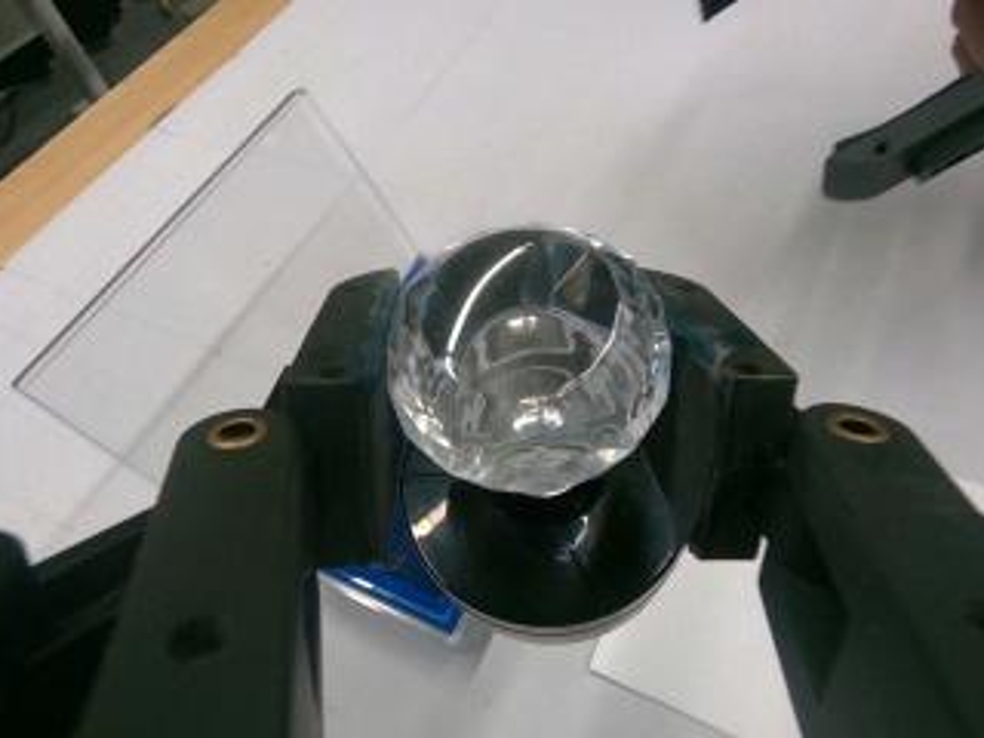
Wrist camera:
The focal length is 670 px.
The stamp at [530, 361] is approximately 1.3 inches in width.
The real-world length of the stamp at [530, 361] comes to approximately 2.5 inches.
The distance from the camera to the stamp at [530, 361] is 3.9 inches.
